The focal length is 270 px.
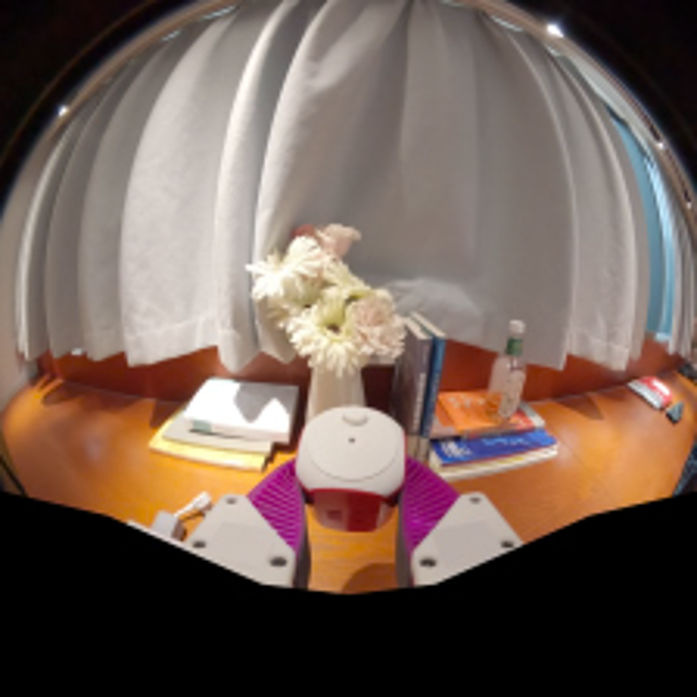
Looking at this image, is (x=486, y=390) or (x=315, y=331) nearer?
(x=315, y=331)

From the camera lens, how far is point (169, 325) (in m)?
0.463

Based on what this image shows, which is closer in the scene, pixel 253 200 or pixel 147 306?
pixel 253 200

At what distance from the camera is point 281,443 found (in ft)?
1.674

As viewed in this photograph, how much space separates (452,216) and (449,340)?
271mm

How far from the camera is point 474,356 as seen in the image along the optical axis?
58.8 cm

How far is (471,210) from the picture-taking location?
47.8cm

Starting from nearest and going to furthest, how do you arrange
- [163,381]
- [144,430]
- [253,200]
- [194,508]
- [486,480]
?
[194,508] → [253,200] → [486,480] → [144,430] → [163,381]

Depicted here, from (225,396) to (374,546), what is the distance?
41.1 centimetres

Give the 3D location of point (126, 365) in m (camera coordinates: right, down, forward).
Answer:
(-0.668, 0.054, 0.604)

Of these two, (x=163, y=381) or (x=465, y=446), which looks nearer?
(x=465, y=446)

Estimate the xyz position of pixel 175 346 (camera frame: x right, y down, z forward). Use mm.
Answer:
(-361, -2, 484)

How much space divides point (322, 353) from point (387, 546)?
279mm

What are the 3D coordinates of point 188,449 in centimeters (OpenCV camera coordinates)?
(-31.7, 20.1, 44.1)

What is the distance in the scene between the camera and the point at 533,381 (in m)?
0.611

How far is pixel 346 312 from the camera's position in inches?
13.88

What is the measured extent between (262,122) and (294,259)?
0.270 meters

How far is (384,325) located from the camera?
13.69 inches

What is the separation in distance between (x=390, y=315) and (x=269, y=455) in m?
0.326

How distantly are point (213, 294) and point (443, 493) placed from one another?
22.53 inches

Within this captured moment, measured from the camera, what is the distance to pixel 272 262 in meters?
0.371

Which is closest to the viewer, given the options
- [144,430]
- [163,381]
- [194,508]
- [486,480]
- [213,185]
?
[194,508]

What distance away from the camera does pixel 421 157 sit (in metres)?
0.425
